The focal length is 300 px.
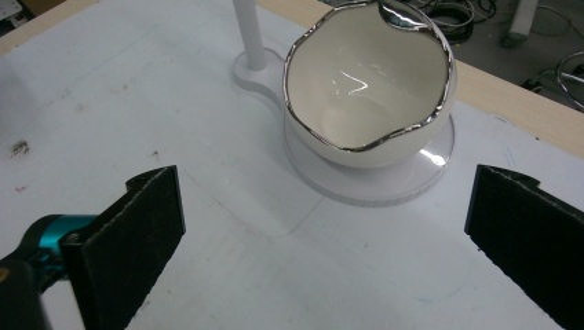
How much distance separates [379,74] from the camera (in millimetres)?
280

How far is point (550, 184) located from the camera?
0.877ft

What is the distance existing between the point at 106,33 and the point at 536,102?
0.551 metres

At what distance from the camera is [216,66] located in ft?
1.206

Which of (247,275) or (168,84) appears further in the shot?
(168,84)

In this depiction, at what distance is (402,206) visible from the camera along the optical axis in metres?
0.266

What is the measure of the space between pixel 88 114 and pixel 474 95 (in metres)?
0.443

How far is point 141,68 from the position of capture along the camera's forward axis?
37.7 cm

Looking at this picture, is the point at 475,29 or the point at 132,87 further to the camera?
the point at 475,29

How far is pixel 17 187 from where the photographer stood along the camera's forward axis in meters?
0.302

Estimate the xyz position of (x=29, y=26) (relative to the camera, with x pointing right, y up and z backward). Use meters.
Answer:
(-0.415, 0.219, -0.472)

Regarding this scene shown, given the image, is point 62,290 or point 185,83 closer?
point 62,290

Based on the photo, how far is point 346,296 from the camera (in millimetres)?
234

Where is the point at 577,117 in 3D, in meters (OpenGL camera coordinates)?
(0.304, 0.050, -0.316)

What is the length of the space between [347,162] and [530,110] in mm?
242

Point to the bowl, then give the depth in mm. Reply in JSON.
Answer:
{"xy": [369, 88], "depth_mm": 292}

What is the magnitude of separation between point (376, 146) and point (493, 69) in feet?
4.222

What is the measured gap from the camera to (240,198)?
28.0 cm
